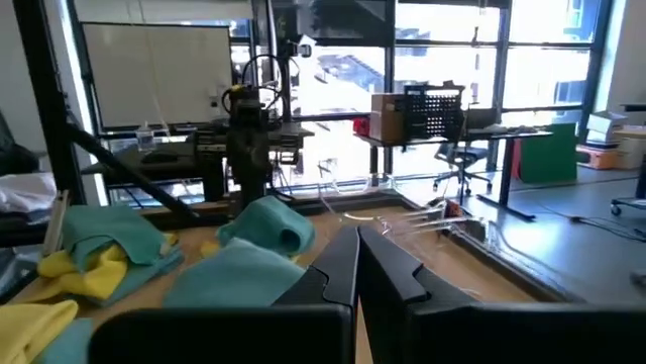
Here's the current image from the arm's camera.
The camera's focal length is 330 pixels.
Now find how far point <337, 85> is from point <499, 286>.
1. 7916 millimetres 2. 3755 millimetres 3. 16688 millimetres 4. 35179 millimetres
2

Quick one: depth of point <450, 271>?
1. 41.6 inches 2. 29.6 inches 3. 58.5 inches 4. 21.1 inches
4

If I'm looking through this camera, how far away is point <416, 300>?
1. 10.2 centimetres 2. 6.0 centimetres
2

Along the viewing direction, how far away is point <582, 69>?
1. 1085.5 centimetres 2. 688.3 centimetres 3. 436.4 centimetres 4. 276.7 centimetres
3

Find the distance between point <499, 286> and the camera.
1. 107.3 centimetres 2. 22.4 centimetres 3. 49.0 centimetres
3

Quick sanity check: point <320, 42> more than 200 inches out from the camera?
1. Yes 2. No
2

